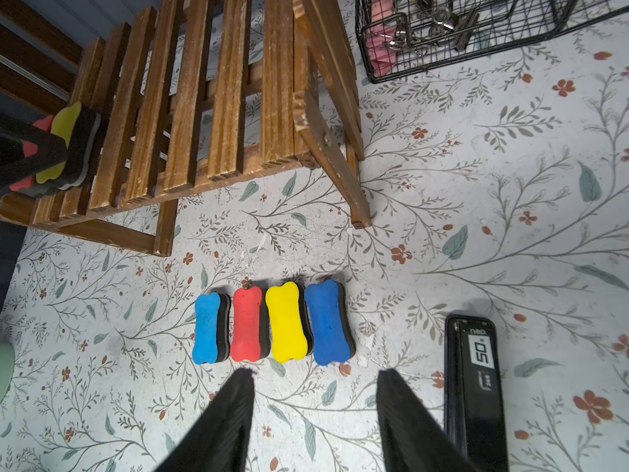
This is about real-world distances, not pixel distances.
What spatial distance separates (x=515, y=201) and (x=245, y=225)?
0.297m

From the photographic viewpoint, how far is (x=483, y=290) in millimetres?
231

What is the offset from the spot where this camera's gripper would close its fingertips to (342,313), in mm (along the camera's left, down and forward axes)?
(-25, 20, 160)

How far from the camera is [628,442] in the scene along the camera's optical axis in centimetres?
17.9

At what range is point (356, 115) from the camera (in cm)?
29.3

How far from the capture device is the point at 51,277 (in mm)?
483

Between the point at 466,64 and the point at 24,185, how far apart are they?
0.440 m

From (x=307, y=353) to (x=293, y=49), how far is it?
23.7 centimetres

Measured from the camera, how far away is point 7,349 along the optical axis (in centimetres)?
46.2

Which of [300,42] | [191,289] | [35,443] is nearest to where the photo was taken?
[300,42]

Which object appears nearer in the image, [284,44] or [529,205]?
[284,44]

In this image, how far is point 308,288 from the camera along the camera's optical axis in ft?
0.879

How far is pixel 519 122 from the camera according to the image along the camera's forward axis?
254 millimetres

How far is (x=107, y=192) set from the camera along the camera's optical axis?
0.217 metres

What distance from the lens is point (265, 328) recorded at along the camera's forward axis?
28.6cm

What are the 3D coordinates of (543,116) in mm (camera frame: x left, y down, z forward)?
(-218, -106, 248)

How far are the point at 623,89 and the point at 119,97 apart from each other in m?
0.456

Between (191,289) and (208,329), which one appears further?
(191,289)

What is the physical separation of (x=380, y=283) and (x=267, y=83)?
192mm

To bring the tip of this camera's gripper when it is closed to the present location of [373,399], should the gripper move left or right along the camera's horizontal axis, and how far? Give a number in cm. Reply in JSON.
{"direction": "right", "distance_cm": 5.2}

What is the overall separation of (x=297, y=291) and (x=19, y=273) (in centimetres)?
62.0

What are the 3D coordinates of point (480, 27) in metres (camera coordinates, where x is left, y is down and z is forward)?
(-0.187, -0.219, 0.293)

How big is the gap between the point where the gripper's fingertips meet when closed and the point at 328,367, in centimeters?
18.0

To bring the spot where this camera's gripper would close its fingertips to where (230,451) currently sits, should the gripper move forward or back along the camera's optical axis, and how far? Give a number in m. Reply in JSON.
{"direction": "back", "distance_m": 0.021}

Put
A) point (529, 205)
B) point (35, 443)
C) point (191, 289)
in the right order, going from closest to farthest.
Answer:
1. point (529, 205)
2. point (191, 289)
3. point (35, 443)

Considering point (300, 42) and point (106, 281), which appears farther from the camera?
point (106, 281)

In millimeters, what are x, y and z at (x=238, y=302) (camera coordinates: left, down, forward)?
(85, 69, 296)
